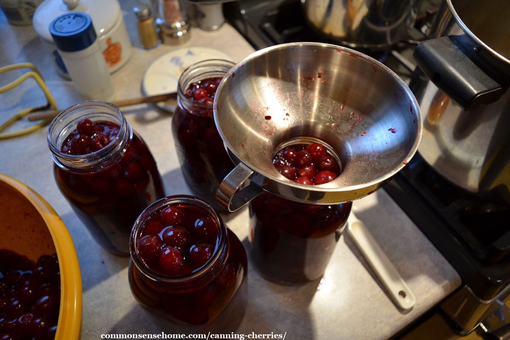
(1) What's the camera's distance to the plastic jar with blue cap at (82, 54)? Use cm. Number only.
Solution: 61.5
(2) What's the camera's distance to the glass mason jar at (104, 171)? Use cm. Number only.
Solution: 49.2
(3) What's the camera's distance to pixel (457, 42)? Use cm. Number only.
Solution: 46.9
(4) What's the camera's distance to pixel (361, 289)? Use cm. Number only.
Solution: 55.1
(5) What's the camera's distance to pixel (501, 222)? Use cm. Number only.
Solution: 56.0
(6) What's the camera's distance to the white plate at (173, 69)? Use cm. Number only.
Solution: 70.8
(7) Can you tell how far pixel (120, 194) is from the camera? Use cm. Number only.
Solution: 50.8
